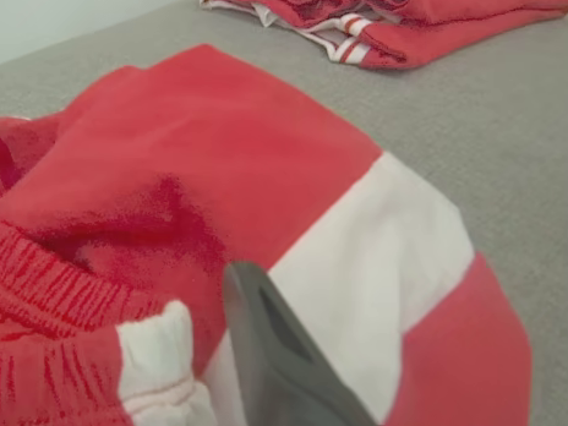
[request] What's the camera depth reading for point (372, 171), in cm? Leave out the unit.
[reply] 16.7
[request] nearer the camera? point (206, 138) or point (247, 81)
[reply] point (206, 138)
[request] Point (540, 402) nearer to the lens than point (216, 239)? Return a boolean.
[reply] false
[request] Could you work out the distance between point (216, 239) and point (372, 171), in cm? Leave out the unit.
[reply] 4.9
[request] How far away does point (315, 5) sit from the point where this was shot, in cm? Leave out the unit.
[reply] 40.9
